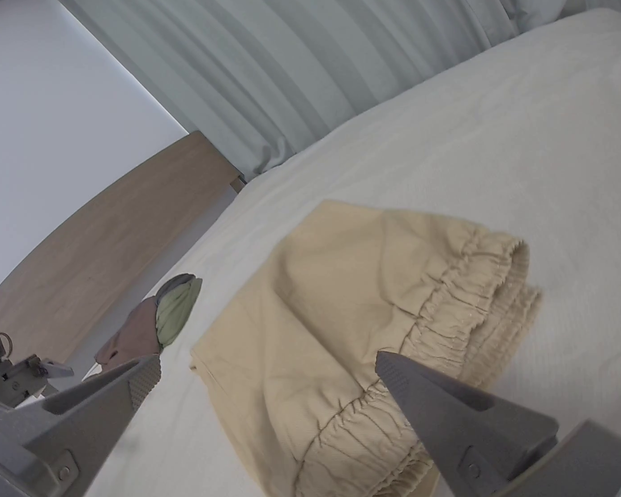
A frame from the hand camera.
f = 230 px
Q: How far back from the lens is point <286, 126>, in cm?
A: Depth: 106.6 cm.
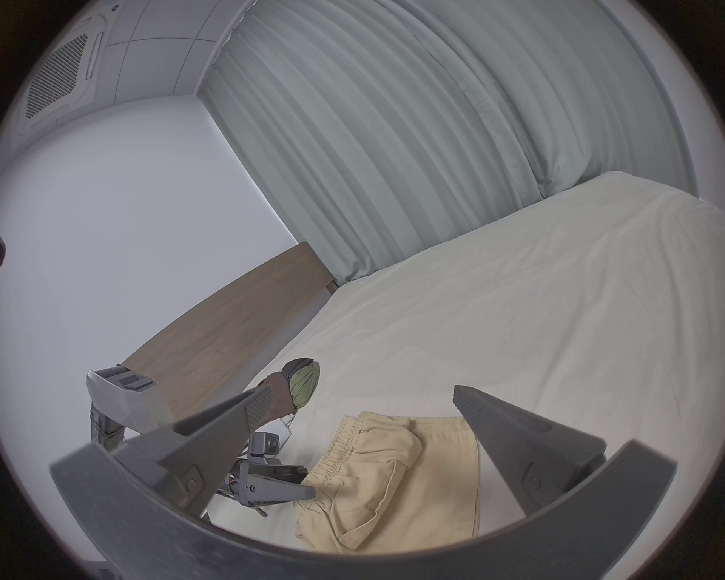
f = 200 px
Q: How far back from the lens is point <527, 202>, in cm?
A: Depth: 76.3 cm.
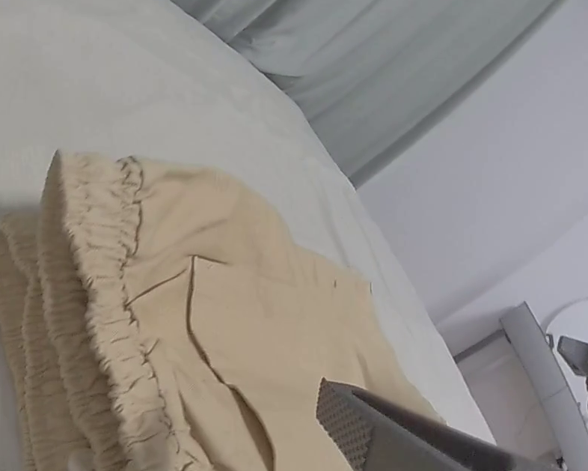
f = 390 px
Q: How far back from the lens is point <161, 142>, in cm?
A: Depth: 31.9 cm.
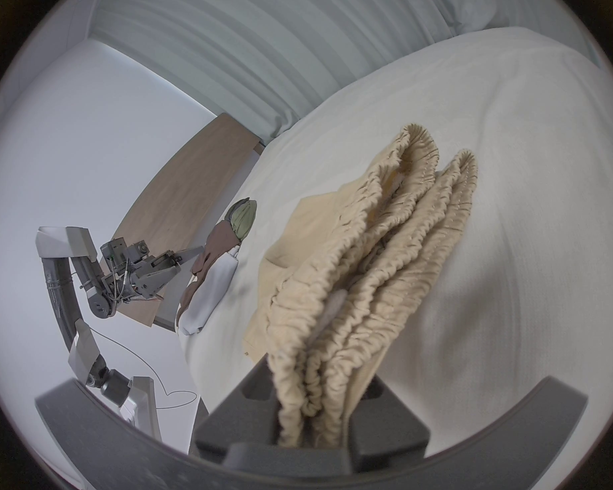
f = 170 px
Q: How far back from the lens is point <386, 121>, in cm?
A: Depth: 28.2 cm.
